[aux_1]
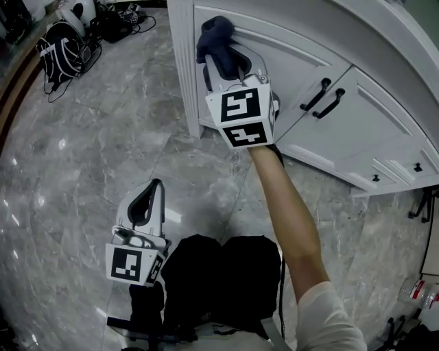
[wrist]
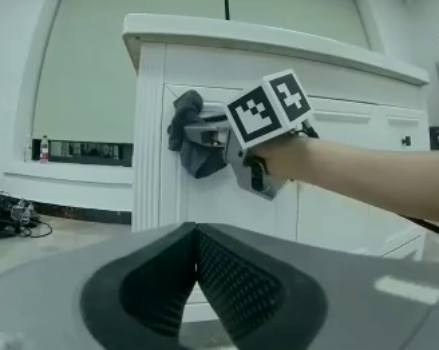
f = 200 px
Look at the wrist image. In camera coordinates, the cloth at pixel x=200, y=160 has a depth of 32 cm.
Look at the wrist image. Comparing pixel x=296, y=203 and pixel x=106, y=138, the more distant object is pixel x=106, y=138.
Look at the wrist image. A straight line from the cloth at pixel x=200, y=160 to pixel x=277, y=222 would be 22 cm long.
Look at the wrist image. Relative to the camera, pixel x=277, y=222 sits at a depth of 43 cm.
